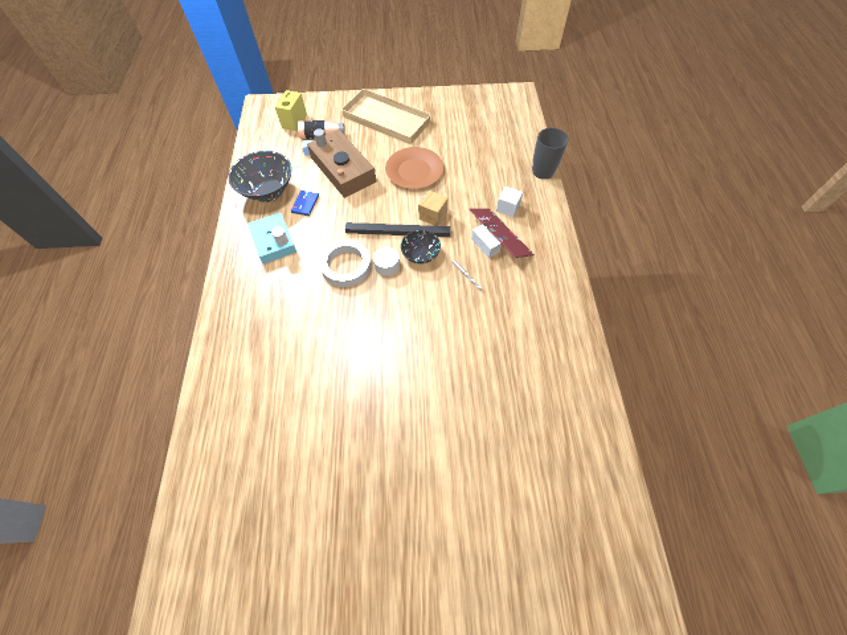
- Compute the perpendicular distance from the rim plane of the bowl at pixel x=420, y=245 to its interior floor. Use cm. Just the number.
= 2.7
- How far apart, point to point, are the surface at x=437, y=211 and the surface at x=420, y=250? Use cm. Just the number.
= 9.5
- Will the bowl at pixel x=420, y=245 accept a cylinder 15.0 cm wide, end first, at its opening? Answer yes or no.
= no
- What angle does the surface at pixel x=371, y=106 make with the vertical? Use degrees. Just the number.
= 89
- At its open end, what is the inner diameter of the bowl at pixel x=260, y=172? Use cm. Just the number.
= 13.8
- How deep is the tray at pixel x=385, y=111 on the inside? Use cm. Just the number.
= 2.1
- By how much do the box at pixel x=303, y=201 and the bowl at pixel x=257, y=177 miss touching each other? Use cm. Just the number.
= 3.2
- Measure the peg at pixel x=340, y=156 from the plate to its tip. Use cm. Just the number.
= 0.9
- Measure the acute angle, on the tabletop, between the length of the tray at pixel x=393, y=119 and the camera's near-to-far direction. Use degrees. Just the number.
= 58
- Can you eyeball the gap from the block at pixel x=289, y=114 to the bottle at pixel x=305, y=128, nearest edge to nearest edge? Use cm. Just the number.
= 1.7
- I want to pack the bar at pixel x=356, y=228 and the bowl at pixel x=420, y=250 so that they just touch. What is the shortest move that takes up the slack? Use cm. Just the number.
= 1.0
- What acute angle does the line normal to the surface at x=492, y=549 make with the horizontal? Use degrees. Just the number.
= 90
